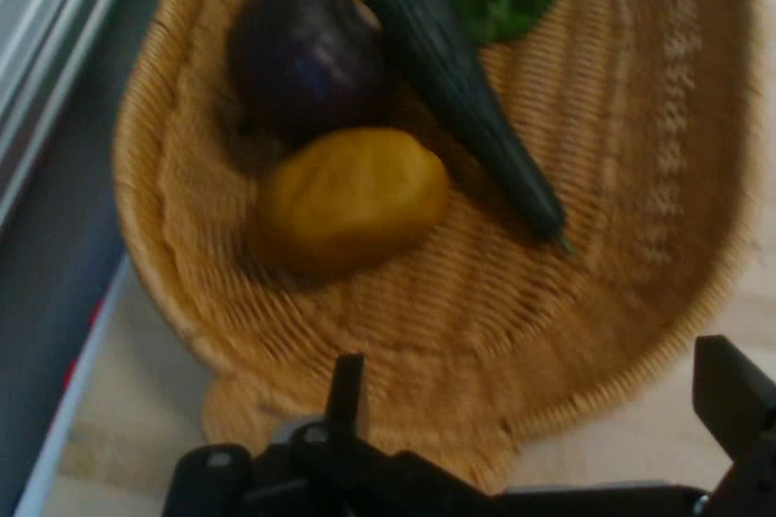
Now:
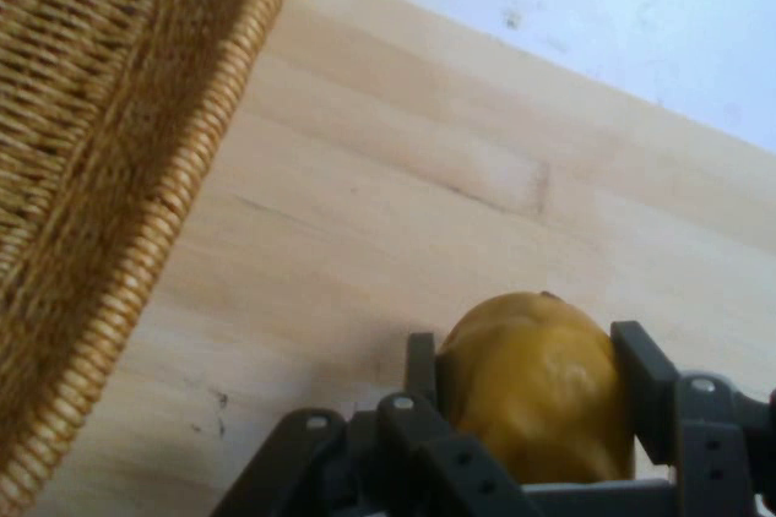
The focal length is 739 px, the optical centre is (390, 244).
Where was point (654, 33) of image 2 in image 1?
out of view
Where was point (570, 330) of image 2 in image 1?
out of view
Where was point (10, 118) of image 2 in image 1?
[577, 97]
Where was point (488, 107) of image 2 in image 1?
out of view
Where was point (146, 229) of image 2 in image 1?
[749, 103]
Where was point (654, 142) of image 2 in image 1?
out of view
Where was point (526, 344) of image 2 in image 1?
out of view
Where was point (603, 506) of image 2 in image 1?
on the gripper
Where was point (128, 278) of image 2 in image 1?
[750, 128]
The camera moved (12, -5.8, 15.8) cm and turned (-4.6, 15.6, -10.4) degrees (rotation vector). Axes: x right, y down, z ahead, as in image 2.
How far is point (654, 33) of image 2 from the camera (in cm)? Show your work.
In image 1: out of view, so can't triangulate
Estimated depth ≈ 31.8 cm
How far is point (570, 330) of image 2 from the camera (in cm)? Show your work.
In image 1: out of view, so can't triangulate
Estimated depth ≈ 16.7 cm
